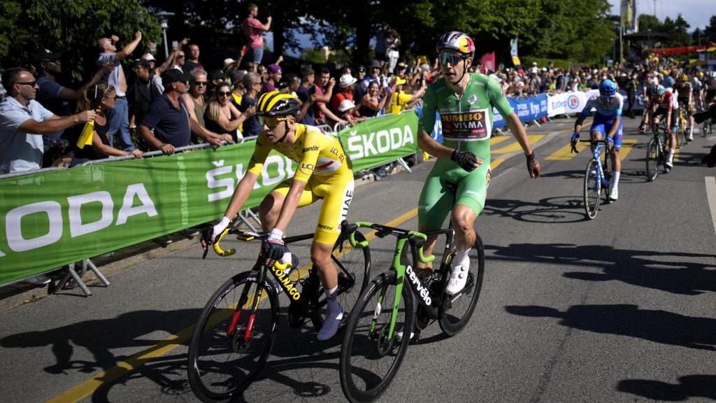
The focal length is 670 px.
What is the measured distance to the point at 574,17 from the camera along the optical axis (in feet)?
245

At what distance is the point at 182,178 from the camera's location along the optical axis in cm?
854

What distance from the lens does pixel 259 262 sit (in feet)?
14.3

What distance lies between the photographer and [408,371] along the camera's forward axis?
15.8 ft

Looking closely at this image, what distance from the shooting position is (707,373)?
466cm

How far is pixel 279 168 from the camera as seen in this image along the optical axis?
10555mm

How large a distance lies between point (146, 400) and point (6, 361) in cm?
155

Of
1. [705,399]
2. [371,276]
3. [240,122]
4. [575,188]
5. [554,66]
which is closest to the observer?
[705,399]

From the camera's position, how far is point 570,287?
668 cm

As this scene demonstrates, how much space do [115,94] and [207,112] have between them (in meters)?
2.18

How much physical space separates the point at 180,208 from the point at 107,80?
347cm

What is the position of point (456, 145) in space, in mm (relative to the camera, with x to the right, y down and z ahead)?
(833, -472, 5648)

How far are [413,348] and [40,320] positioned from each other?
11.4ft

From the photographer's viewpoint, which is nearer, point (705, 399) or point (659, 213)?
point (705, 399)

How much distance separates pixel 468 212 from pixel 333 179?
42.5 inches

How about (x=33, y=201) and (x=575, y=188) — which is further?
(x=575, y=188)

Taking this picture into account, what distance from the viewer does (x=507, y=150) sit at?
17875 millimetres

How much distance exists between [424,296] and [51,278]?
4.33m

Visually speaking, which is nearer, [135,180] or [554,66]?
[135,180]

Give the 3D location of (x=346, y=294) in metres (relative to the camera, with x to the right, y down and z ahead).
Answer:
(-0.10, 0.77, 5.53)

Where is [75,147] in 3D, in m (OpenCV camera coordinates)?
(-3.34, -0.64, 7.88)

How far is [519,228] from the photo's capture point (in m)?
9.36

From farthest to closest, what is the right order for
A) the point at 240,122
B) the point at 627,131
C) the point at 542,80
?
the point at 542,80
the point at 627,131
the point at 240,122
